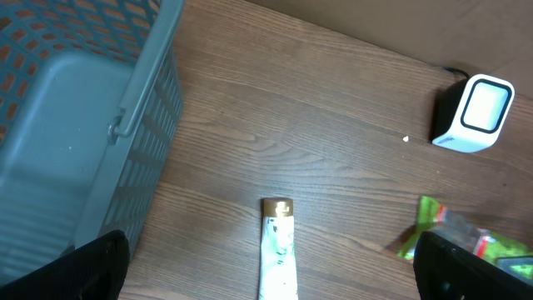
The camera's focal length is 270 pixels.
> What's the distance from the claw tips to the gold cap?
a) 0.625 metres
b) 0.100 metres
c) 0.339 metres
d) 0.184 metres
c
